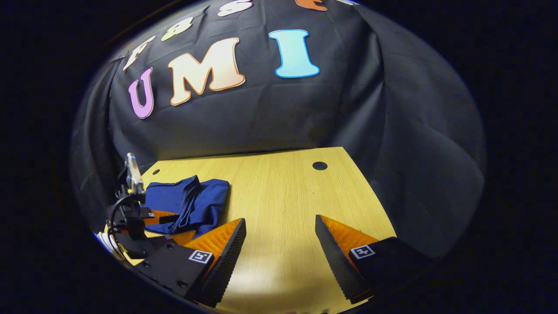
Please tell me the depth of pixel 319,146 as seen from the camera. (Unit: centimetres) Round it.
71 centimetres
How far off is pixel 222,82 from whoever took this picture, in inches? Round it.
19 inches
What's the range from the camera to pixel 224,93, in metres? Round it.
0.52 metres
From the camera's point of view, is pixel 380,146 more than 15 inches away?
Yes
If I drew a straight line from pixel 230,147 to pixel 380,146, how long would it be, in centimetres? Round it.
87 centimetres
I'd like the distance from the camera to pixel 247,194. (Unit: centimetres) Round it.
45 centimetres
